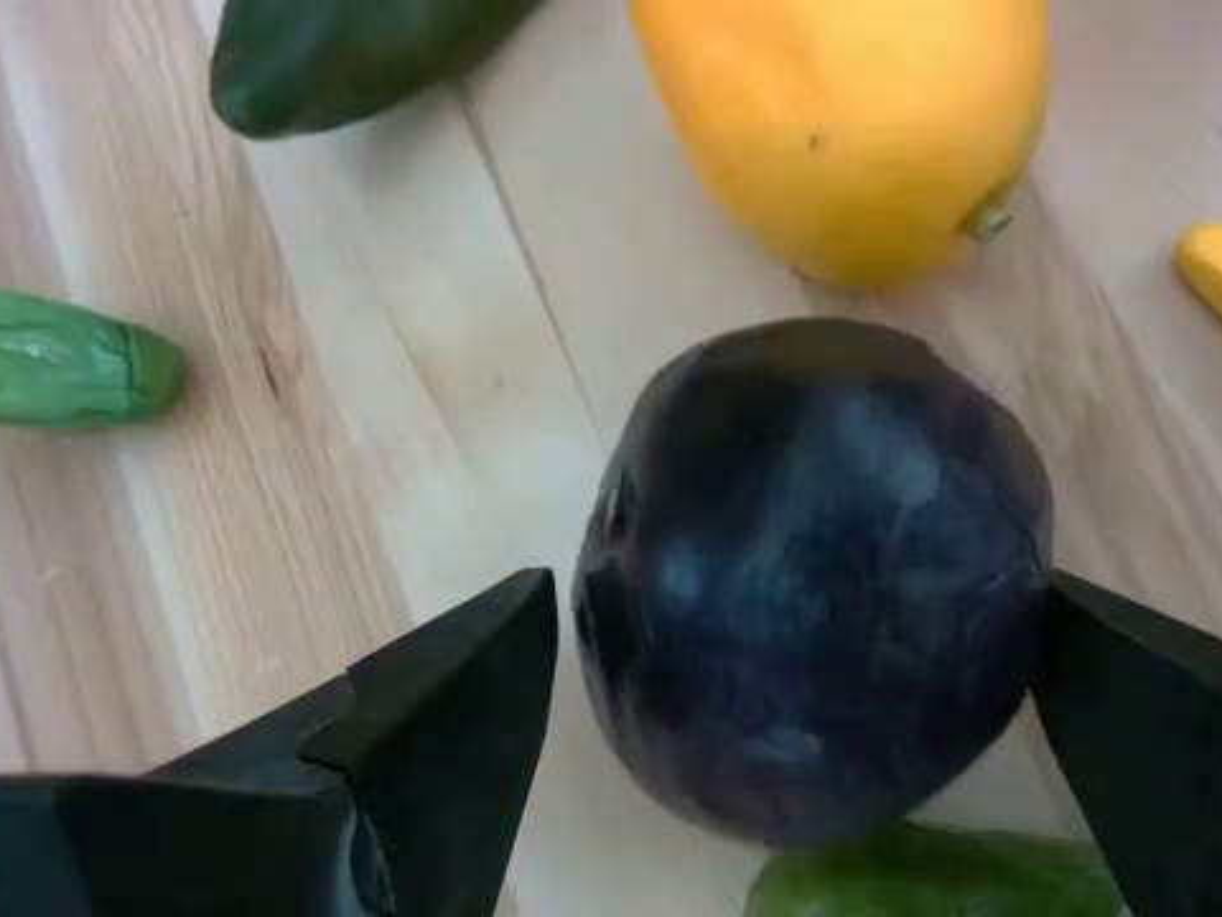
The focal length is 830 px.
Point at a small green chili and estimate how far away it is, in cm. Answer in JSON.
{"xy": [42, 360], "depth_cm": 14.1}
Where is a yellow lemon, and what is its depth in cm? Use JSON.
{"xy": [854, 115], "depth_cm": 10.0}
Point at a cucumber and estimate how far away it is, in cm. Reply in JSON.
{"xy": [350, 49], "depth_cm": 13.9}
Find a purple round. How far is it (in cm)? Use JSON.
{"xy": [810, 607], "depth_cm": 8.2}
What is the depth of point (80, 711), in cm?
15.0
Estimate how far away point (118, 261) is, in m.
0.165
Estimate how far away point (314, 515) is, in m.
0.151
